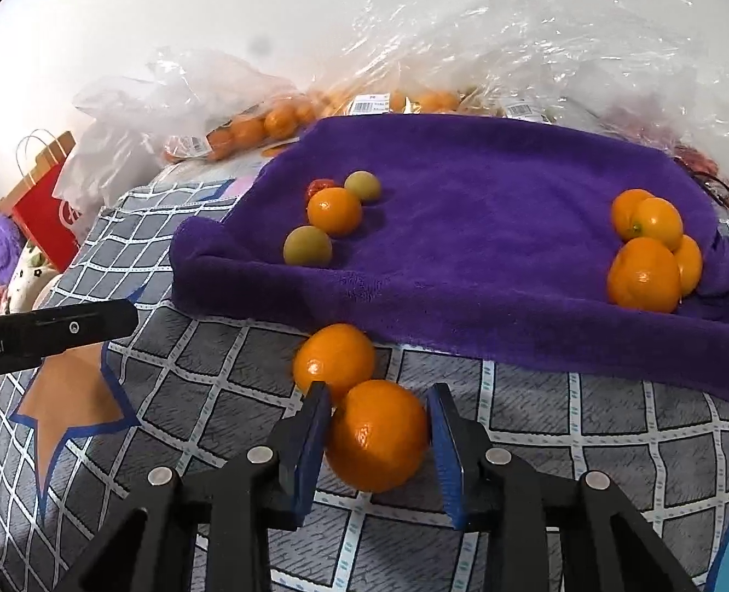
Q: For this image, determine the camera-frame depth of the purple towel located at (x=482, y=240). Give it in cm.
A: Approximately 19.2cm.
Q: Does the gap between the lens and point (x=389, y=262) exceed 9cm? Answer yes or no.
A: Yes
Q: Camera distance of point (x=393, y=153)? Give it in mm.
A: It's roughly 271mm from the lens.
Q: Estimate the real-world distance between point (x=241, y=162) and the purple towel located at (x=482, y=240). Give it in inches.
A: Looks like 11.2in.
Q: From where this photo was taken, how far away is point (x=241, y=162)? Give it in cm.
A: 34.3cm, roughly.
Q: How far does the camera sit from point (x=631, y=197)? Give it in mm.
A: 159mm or so.
